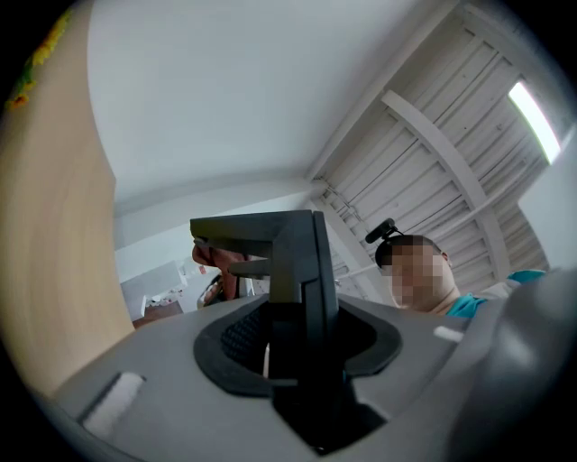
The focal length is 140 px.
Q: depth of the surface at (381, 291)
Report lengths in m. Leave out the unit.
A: 1.60
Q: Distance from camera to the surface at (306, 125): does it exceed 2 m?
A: Nope.
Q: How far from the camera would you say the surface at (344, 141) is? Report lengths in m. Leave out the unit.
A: 1.24
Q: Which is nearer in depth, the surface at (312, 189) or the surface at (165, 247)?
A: surface at (165, 247)
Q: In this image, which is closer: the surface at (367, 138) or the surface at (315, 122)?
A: surface at (315, 122)
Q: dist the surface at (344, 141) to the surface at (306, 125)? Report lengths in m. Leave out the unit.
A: 0.53
